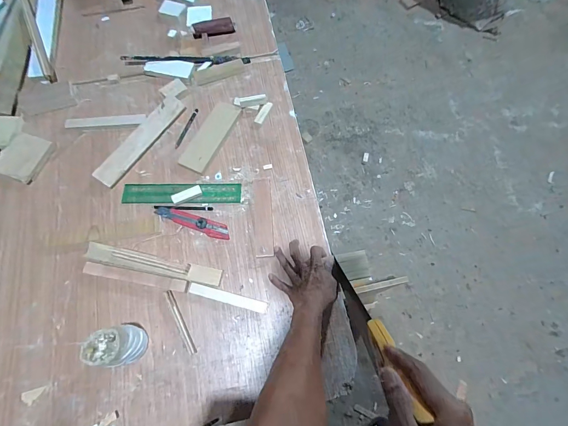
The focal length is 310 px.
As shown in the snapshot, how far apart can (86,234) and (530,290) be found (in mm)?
1652

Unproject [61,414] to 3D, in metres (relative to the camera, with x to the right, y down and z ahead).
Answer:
(-0.382, 0.345, 0.533)

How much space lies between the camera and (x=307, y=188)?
2.238 ft

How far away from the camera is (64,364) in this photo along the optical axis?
56.1 cm

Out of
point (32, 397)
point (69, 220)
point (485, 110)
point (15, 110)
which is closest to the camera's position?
point (32, 397)

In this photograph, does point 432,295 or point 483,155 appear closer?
point 432,295

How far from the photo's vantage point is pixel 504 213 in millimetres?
1454

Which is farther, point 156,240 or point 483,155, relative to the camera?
point 483,155

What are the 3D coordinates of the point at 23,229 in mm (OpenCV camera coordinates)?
(-535, 33, 640)

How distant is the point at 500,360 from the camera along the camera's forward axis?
124.4 cm

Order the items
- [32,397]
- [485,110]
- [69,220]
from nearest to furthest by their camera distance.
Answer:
[32,397]
[69,220]
[485,110]

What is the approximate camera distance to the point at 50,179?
2.243 feet

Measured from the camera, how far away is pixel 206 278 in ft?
1.967

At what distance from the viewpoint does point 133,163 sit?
684mm

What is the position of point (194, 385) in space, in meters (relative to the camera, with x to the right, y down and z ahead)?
(-0.157, 0.303, 0.549)

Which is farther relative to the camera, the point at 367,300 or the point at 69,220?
the point at 367,300

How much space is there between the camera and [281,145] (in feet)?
2.369

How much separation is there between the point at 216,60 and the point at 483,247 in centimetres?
134.7

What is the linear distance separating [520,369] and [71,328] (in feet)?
5.037

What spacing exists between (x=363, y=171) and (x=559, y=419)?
1.235 meters

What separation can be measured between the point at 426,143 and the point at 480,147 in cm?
28.6

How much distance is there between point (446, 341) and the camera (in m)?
1.275

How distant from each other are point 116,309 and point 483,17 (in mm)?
2427
